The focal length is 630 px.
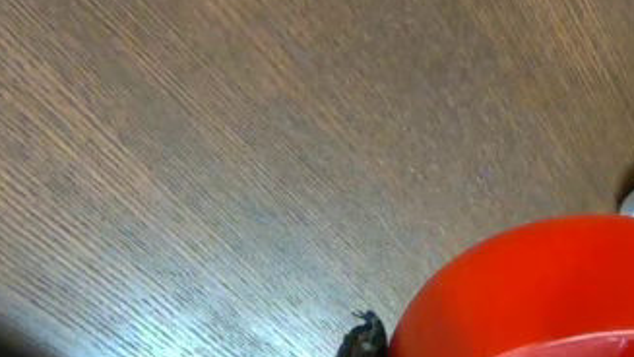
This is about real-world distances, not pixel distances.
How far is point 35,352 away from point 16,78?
0.334ft

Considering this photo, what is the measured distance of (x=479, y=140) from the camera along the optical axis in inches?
9.86

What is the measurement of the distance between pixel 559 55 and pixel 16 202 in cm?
20.4

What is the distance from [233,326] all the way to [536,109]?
15.1cm

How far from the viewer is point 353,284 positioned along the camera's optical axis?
26.6 cm

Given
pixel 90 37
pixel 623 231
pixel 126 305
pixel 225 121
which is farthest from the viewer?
pixel 126 305

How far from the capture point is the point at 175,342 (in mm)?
258

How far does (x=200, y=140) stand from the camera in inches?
8.92

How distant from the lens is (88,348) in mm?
251

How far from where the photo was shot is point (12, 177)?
219 millimetres

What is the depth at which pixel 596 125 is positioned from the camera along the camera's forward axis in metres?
0.260

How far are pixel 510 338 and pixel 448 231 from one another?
200 mm

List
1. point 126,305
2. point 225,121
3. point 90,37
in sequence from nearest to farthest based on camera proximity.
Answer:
point 90,37, point 225,121, point 126,305

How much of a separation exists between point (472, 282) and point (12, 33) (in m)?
0.173

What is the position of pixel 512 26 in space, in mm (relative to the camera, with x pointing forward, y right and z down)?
(233, 76, -59)

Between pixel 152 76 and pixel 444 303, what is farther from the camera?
pixel 152 76

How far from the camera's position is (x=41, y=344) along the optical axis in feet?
0.809

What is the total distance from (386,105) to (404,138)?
1.6 cm

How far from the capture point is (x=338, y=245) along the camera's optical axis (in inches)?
10.11

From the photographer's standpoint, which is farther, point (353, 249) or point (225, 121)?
point (353, 249)

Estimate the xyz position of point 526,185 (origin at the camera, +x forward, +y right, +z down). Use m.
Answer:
(0.265, 0.091, 0.003)

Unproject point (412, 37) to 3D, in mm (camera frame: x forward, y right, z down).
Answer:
(227, 35, -52)
